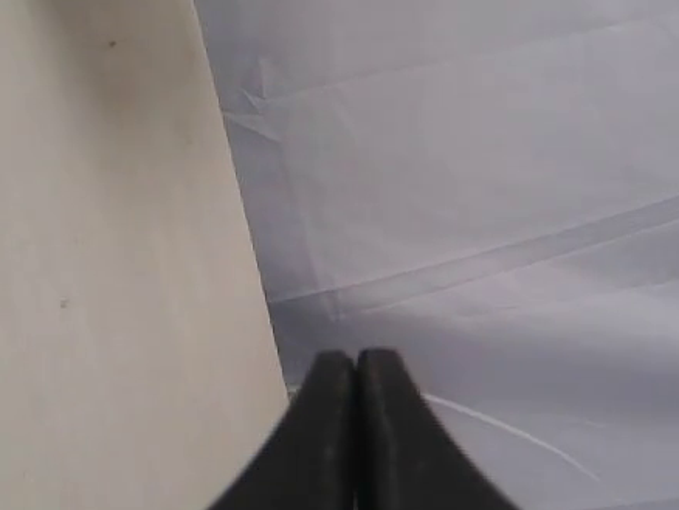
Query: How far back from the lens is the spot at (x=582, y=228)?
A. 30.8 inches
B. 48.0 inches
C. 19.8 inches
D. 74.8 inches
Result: A. 30.8 inches
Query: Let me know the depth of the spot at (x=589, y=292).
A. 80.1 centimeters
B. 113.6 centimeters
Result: A. 80.1 centimeters
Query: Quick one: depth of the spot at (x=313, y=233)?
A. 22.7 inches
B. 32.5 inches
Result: B. 32.5 inches
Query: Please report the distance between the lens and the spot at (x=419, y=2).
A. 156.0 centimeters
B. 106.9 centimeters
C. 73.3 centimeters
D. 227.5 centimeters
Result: C. 73.3 centimeters
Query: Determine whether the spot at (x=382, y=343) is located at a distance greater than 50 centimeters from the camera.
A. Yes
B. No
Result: A. Yes
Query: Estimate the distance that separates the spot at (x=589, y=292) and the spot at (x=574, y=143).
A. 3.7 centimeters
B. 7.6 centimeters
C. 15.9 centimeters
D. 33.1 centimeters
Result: C. 15.9 centimeters
